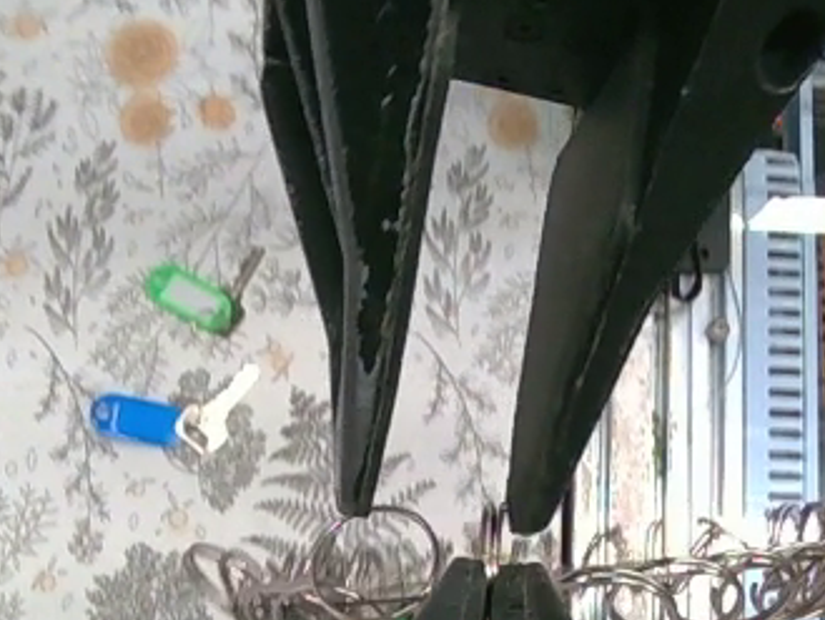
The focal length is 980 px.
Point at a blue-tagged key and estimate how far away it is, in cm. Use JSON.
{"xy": [131, 417], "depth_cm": 49.4}
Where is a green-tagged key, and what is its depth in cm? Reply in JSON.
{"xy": [176, 289], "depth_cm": 51.4}
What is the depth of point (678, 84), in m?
0.118
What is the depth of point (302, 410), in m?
0.510
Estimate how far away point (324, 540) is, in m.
0.496
